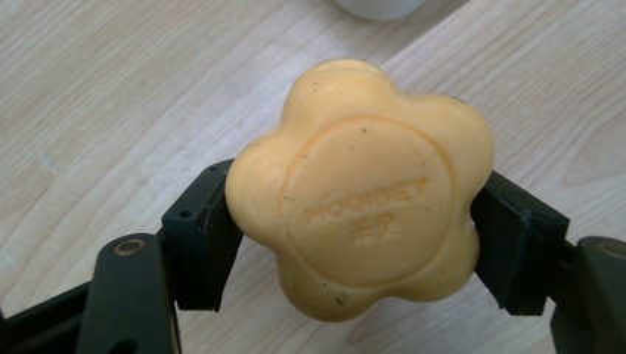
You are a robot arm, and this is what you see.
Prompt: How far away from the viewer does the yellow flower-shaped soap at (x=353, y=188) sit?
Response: Roughly 6.3 cm.

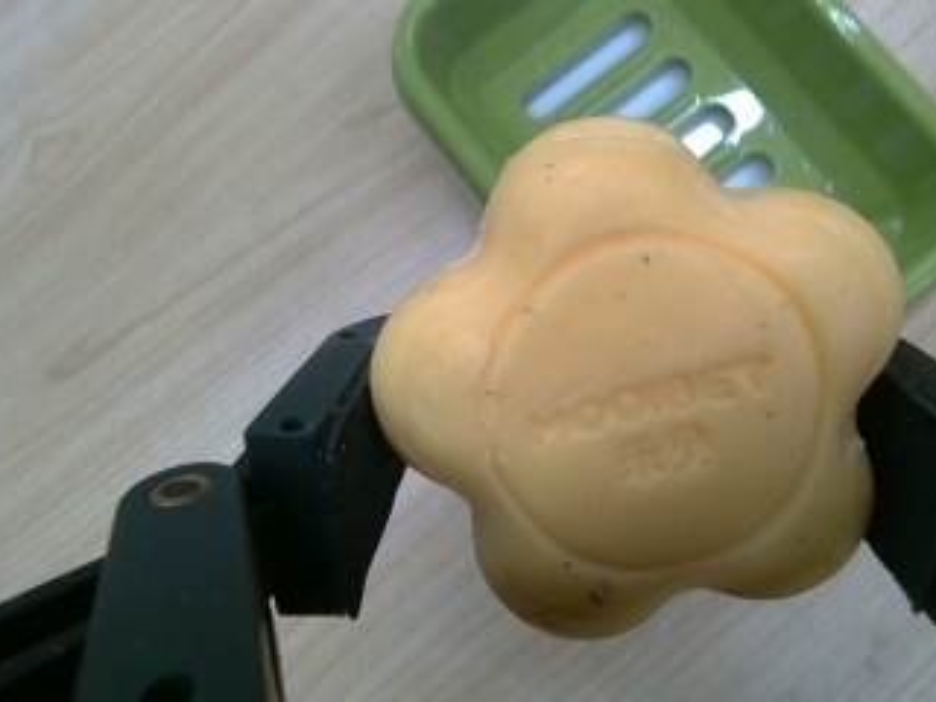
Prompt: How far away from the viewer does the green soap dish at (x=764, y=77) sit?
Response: Roughly 15.6 cm.

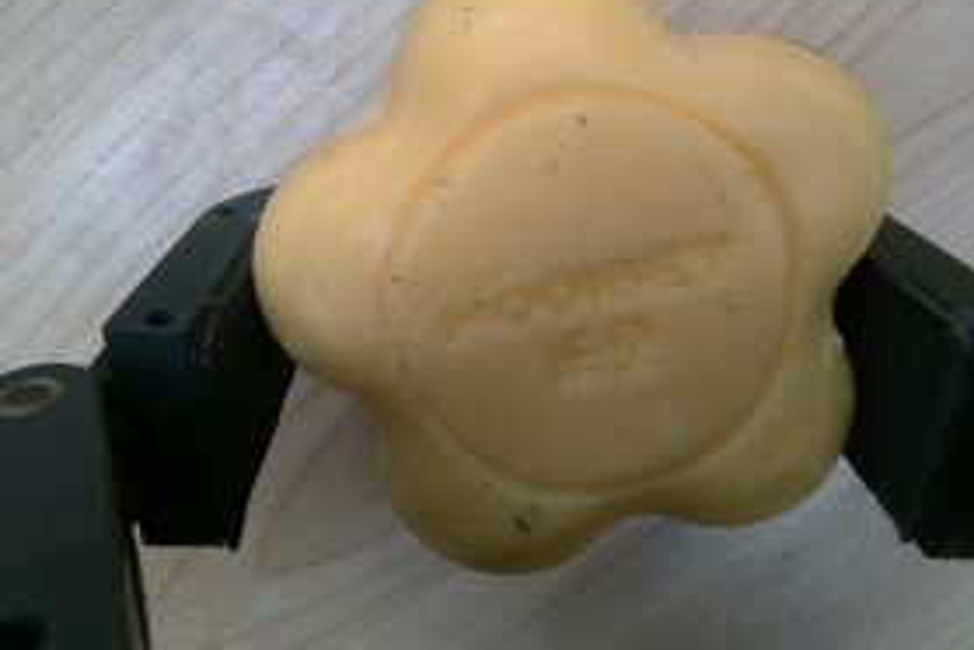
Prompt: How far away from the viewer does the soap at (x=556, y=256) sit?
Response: Roughly 6.2 cm.

